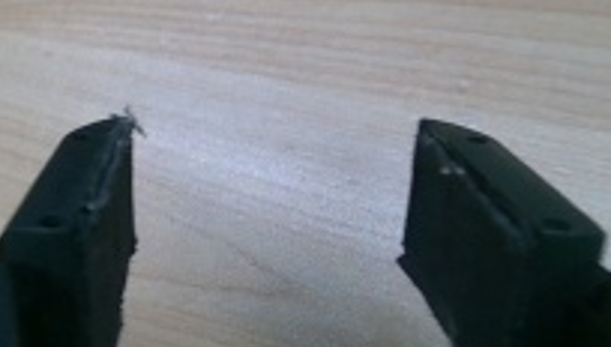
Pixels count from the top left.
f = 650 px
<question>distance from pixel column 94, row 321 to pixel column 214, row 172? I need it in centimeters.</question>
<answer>7.3</answer>
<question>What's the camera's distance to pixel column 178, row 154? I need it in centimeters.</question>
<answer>14.8</answer>
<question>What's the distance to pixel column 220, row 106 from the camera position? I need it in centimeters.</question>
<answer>15.4</answer>
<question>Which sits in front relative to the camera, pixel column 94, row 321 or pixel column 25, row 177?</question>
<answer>pixel column 94, row 321</answer>
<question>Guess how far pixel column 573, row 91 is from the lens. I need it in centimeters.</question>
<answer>15.0</answer>
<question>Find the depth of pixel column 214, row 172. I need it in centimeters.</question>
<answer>14.6</answer>
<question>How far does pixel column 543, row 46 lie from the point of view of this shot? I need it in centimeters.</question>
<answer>15.6</answer>
